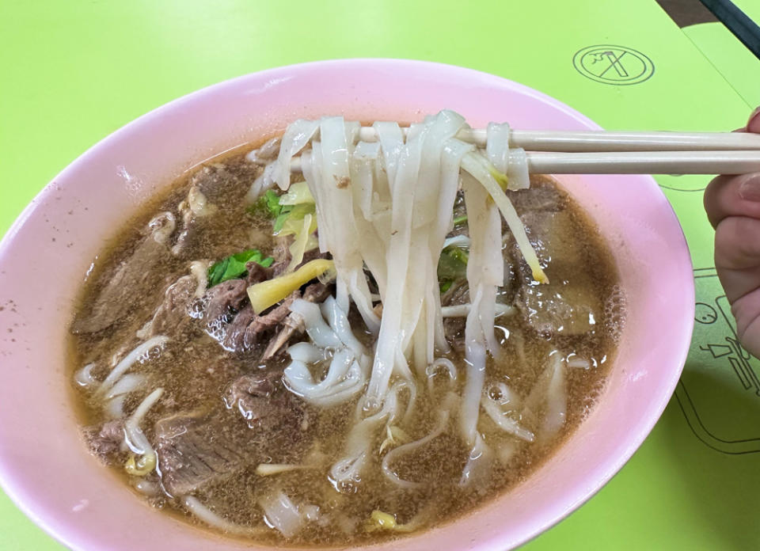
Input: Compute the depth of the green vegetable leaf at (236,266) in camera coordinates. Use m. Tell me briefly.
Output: About 0.231 metres.
